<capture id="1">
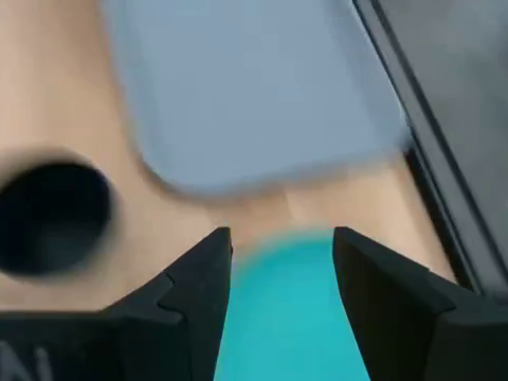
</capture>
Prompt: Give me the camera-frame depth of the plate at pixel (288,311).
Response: 0.343 meters

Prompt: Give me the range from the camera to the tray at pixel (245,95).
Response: 0.417 meters

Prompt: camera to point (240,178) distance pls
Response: 0.371 meters

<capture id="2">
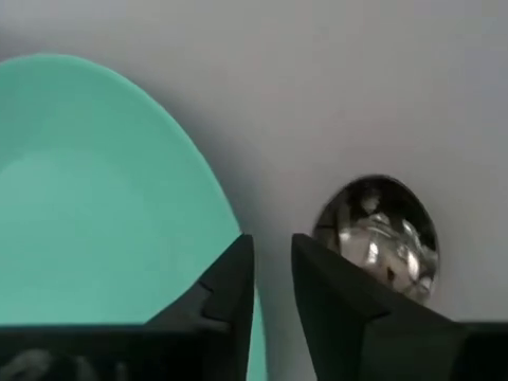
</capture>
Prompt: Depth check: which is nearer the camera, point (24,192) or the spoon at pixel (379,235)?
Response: The spoon at pixel (379,235)

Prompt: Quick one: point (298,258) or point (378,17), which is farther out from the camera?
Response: Point (378,17)

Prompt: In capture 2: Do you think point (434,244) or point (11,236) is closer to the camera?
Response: Point (434,244)

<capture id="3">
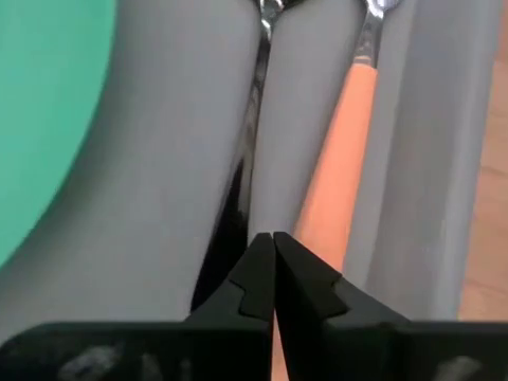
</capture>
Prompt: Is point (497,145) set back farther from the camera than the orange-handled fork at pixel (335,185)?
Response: Yes

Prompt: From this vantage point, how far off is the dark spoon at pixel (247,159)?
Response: 0.119 meters

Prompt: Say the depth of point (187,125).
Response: 0.119 meters

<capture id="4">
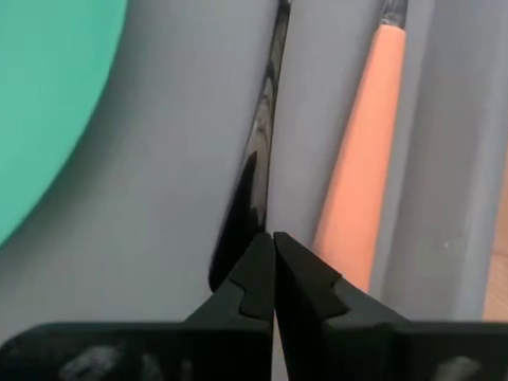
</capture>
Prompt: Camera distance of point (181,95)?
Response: 0.113 meters

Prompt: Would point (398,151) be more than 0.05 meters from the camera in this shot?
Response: Yes

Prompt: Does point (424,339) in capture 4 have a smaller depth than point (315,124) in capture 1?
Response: Yes

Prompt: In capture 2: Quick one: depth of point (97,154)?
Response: 0.157 meters

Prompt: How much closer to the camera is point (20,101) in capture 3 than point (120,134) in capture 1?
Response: 0.234 meters

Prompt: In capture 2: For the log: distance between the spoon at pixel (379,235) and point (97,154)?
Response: 0.127 meters

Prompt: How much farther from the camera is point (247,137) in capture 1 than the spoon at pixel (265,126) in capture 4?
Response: 0.285 meters

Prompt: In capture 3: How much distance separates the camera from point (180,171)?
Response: 0.117 meters

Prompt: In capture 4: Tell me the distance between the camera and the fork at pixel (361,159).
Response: 0.109 meters

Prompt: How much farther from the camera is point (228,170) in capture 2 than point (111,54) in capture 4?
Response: 0.034 meters

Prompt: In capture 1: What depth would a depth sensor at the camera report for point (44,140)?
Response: 0.314 meters

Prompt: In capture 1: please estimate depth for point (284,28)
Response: 0.484 meters

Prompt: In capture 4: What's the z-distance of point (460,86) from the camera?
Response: 0.117 meters

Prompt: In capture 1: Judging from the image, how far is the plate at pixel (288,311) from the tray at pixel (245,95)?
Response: 0.252 meters

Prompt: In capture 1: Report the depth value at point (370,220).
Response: 0.419 meters

